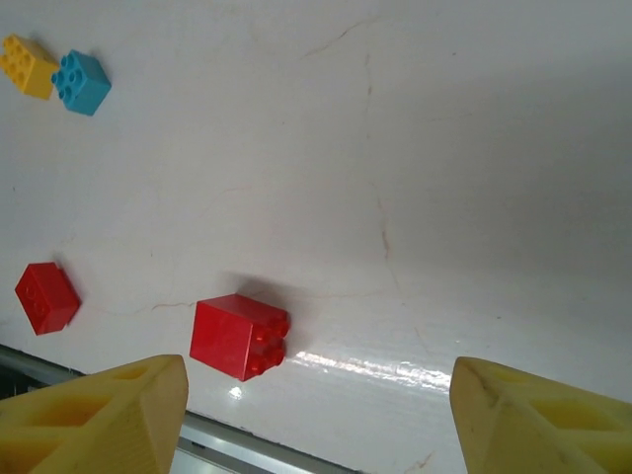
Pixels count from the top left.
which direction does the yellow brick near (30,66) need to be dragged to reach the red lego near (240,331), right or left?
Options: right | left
right
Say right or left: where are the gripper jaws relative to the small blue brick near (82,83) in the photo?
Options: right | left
right
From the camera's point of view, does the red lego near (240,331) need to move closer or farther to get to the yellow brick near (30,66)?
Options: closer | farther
farther
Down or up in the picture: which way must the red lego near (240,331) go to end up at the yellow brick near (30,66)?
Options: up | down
up
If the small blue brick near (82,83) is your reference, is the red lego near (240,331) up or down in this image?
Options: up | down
down
